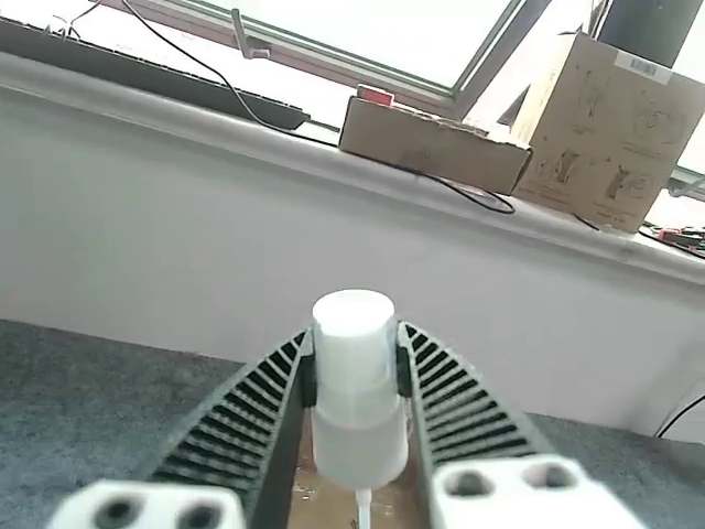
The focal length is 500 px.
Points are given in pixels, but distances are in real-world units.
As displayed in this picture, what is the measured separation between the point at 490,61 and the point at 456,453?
2.810 ft

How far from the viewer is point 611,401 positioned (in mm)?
668

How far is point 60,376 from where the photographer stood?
45.6 centimetres

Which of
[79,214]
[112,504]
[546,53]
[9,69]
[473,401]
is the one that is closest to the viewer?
[112,504]

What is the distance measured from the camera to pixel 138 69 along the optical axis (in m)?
0.410

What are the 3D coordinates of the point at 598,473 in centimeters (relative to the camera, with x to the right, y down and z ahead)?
(28.0, 23.8, 56.7)

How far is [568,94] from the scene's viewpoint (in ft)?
1.649

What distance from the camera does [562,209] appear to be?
0.556m

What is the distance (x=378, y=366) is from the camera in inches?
5.07

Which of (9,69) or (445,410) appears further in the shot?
(9,69)

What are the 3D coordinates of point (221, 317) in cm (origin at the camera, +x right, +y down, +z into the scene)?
(-14.1, 5.9, 54.0)

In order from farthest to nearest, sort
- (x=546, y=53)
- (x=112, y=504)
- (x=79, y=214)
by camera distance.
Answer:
(x=546, y=53) > (x=79, y=214) > (x=112, y=504)

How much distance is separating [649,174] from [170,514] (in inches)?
24.00

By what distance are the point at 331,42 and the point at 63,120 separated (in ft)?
1.591

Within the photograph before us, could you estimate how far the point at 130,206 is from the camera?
0.476 meters

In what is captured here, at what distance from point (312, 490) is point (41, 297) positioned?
330 mm

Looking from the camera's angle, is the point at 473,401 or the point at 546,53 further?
the point at 546,53

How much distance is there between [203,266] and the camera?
512 mm

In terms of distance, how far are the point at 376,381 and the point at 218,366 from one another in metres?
0.440

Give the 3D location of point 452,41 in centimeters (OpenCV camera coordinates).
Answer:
(16.4, -36.5, 82.0)

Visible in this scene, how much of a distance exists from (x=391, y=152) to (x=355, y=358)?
366mm

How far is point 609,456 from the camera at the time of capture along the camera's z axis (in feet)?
1.989

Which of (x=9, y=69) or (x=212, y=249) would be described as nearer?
(x=9, y=69)
